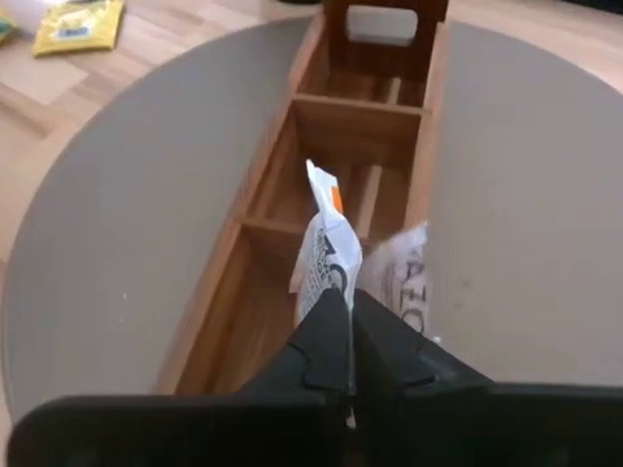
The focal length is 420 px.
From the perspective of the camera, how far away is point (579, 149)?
0.250m

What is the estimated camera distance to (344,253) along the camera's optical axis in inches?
4.67

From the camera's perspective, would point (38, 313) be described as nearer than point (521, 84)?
Yes

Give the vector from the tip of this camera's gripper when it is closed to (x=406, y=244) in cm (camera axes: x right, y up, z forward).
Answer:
(2.2, 1.6, 2.7)

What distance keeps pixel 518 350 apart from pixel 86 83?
32.6 cm

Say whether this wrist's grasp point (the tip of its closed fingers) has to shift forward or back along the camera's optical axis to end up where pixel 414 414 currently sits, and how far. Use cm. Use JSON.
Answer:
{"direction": "back", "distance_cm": 5.2}

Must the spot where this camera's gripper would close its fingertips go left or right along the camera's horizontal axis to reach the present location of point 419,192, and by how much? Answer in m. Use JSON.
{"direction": "right", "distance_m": 0.037}

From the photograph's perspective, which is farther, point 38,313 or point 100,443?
point 38,313

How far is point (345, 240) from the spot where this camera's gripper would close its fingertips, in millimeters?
21

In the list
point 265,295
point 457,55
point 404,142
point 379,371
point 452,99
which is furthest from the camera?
point 457,55

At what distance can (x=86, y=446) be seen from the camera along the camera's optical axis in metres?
0.035

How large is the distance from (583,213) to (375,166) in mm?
113

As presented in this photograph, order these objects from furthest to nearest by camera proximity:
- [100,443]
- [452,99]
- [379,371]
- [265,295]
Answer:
[452,99], [265,295], [379,371], [100,443]

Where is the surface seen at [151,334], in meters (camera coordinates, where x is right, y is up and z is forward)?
(-0.077, -0.048, 0.199)

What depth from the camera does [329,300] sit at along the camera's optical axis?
9.7 cm

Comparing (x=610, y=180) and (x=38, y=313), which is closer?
(x=38, y=313)

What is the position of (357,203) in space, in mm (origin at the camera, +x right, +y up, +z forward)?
(24, 16, 225)

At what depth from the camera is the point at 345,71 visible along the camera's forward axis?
0.273 meters

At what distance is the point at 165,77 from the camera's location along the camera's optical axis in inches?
11.97

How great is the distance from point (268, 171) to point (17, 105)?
22.4 cm

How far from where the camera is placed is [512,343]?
190 mm

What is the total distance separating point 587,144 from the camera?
0.252 meters

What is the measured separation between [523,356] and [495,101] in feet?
0.547

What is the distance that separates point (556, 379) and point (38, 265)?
10.24 inches

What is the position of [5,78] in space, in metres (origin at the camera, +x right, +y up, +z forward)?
(-0.232, 0.118, 0.313)

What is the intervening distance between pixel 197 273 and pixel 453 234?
0.135 m

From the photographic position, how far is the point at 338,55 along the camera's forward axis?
26.5cm
